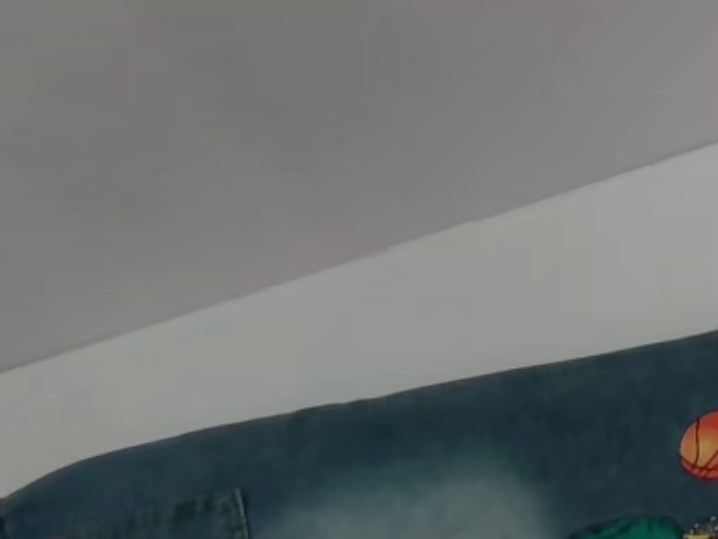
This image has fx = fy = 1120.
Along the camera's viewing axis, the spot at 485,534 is 33.7cm out.
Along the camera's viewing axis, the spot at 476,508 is 34.6cm out.
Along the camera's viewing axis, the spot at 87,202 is 51.1cm out.
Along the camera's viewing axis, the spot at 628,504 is 31.7cm out.
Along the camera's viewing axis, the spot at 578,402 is 35.6cm out.
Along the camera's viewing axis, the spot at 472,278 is 46.5cm out.
